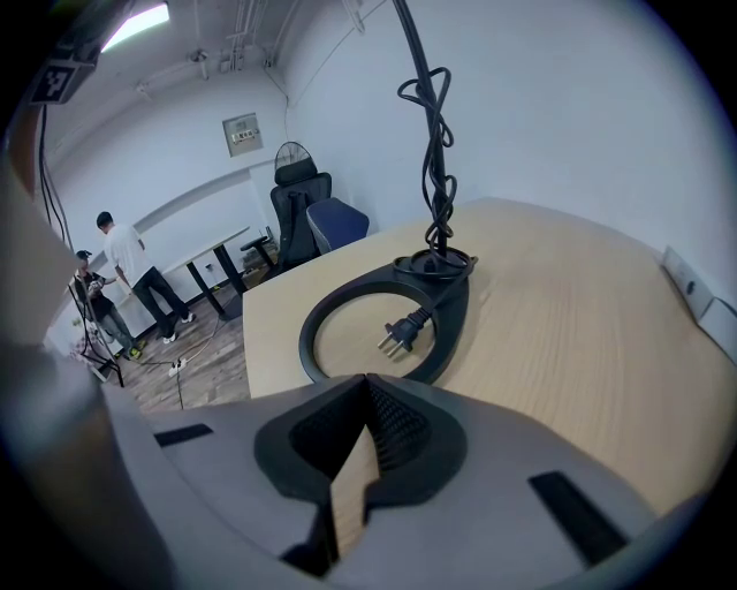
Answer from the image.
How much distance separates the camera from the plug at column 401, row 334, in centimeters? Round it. Close to 14 centimeters.
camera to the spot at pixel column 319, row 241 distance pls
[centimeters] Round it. Approximately 71 centimeters.
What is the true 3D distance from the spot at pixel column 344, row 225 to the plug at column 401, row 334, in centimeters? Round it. Around 83 centimeters.
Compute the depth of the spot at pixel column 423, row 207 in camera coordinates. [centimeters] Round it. That's 104 centimeters.
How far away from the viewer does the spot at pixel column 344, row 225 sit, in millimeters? The camera is 869 millimeters from the spot at pixel column 344, row 225.
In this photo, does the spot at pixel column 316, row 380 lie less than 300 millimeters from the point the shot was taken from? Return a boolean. true
